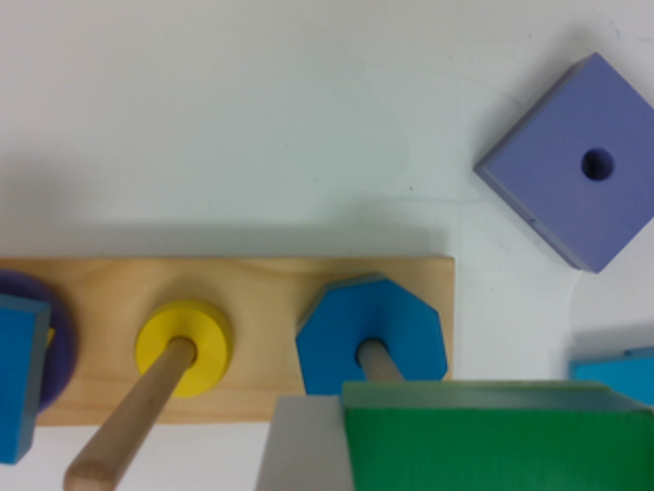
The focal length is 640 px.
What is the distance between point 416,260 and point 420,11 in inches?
5.22

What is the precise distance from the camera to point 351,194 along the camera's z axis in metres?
0.351

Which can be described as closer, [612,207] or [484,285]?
[612,207]

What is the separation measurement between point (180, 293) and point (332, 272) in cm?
7.9

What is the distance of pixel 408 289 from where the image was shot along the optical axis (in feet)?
1.122

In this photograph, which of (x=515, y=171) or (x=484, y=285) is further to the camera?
(x=484, y=285)

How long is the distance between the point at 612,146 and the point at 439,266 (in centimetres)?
10.6

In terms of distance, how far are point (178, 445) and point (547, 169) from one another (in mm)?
245

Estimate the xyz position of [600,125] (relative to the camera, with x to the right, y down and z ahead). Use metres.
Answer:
(0.138, -0.061, 0.329)

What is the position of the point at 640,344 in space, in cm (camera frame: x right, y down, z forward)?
(17.5, 5.5, 36.4)

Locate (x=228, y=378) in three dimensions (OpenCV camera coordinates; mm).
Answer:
(-51, 70, 339)

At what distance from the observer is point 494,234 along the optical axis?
356mm

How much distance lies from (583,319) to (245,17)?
0.808ft

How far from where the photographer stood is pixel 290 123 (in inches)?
13.67

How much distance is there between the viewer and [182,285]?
33.4 centimetres

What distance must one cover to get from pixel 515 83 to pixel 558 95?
30 mm

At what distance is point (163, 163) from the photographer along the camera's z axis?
0.346 metres

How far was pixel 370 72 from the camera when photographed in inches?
13.67

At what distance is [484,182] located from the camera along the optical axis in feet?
1.161

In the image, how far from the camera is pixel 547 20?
34.9cm
